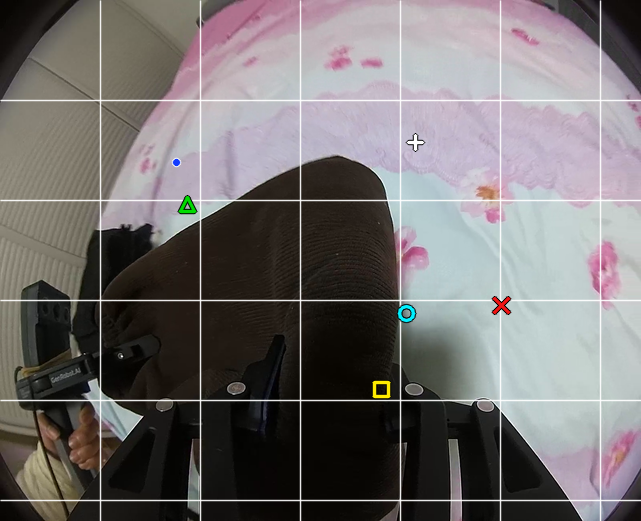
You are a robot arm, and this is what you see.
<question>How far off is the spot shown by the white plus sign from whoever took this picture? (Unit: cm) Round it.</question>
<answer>21 cm</answer>
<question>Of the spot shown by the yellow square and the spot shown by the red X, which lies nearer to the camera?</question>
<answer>the spot shown by the yellow square</answer>
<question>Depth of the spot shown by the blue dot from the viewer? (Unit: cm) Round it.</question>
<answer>39 cm</answer>
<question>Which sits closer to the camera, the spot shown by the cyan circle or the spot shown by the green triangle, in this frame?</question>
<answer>the spot shown by the cyan circle</answer>
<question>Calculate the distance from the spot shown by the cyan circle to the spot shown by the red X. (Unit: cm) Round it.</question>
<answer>8 cm</answer>
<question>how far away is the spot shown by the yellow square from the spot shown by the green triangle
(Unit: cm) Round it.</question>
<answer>39 cm</answer>
